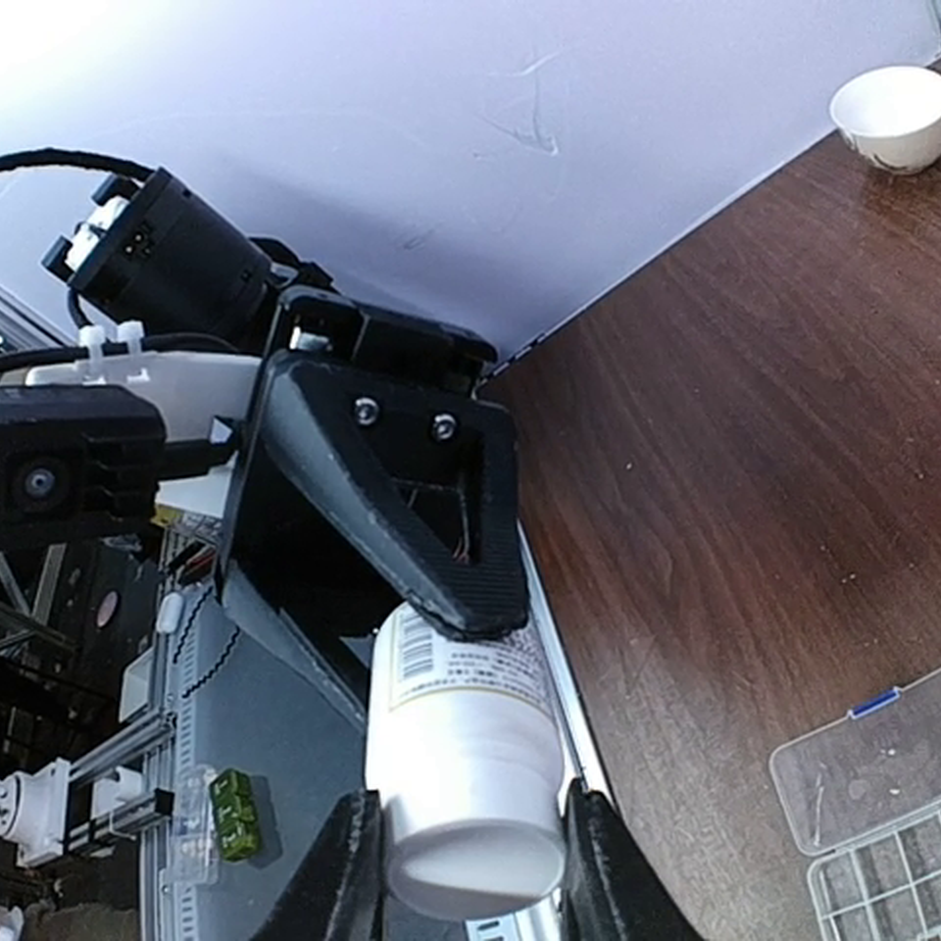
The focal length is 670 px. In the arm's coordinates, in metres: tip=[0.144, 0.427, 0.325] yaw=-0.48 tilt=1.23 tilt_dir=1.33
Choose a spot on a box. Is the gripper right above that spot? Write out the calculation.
Box: at (896, 755)
Going straight down, the gripper lands at: (474, 821)
Offset right in the image ≈ 0.065 m
Offset up in the image ≈ 0.052 m
Image right, in the arm's axes = (cos(yaw), sin(yaw)) = (cos(-0.48), sin(-0.48)) = (0.887, -0.462)
Image up, in the arm's axes = (-sin(yaw), cos(yaw)) = (0.462, 0.887)
Move = offset right × image right + offset up × image up = 0.065 × (0.887, -0.462) + 0.052 × (0.462, 0.887) = (0.082, 0.016) m
Goal = tip + move = (0.144, 0.427) + (0.082, 0.016) = (0.226, 0.443) m
Distance to move = √(0.082² + 0.016²) = 0.084 m
Lined up (within 0.02 m)? 0.084 ≥ 0.02, so no
